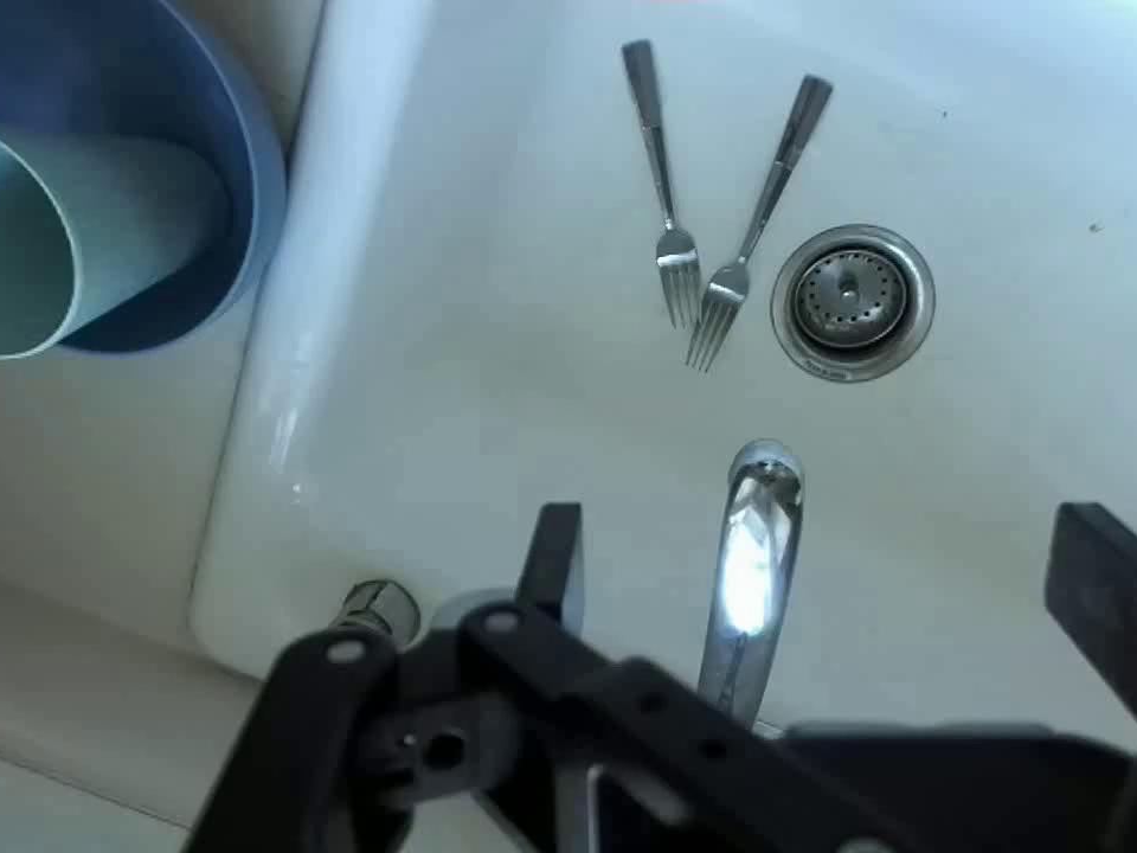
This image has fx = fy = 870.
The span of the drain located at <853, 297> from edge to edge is 113 mm.
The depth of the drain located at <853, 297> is 619 mm.
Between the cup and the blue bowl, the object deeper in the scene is the blue bowl.
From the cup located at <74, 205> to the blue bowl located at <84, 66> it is 153 mm.
